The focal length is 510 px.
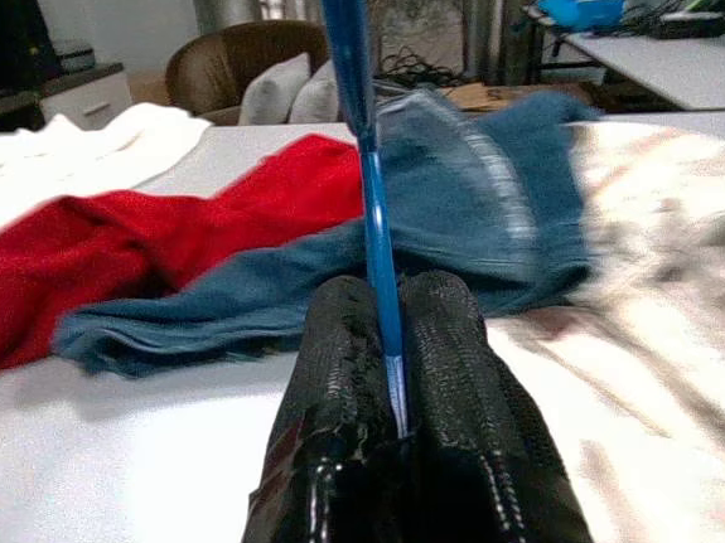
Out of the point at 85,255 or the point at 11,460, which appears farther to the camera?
the point at 85,255

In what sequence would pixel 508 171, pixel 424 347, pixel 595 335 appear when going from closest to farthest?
pixel 424 347 → pixel 595 335 → pixel 508 171

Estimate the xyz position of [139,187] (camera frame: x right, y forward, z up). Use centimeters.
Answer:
(-25.4, 57.3, 9.6)

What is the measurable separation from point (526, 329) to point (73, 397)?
26.0 centimetres

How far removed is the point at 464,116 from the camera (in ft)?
1.296

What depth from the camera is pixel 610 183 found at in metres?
0.388

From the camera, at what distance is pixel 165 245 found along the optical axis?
31.7cm

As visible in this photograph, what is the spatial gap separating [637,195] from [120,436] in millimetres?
372

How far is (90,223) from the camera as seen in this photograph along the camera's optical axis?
1.016ft

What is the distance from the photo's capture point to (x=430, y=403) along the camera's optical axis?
0.063 metres

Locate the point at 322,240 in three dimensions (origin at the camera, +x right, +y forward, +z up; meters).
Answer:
(-0.025, 0.318, 0.020)

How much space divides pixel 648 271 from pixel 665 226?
0.111 ft

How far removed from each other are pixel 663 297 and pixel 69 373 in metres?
0.341

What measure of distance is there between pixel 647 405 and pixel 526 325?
2.91 inches

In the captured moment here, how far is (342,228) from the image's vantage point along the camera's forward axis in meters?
0.316

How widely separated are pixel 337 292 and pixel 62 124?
0.858 metres

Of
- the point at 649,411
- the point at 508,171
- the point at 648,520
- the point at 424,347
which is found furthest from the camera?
the point at 508,171

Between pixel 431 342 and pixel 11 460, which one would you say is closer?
pixel 431 342

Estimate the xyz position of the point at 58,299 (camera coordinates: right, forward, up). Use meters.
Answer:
(-0.182, 0.302, -0.017)

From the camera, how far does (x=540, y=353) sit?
0.273 meters

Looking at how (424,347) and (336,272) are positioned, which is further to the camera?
(336,272)

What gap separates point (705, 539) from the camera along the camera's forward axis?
6.82 inches

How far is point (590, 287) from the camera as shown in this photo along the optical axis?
28.1cm
